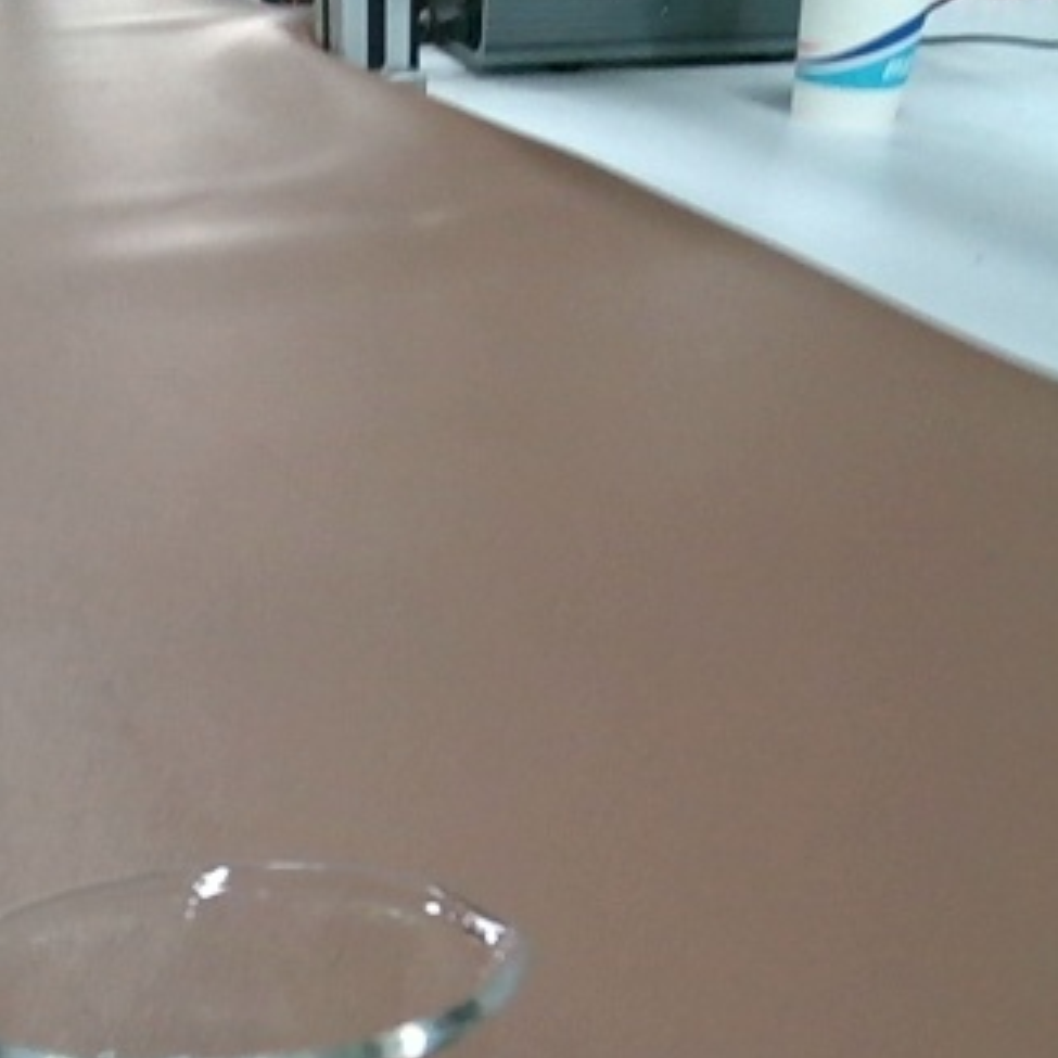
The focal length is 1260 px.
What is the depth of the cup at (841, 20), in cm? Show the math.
True span ≈ 5.8 cm
Edge pixels: (798, 17), (922, 27)
Span in pixels = √((922 - 798)² + (27 - 17)²) = 124 px
Depth = focal length · true span / span in pixels = 1260 · 5.8 / 124 = 58.9 cm
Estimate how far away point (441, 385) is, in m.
0.345
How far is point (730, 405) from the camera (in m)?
0.333
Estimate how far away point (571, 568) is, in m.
0.269
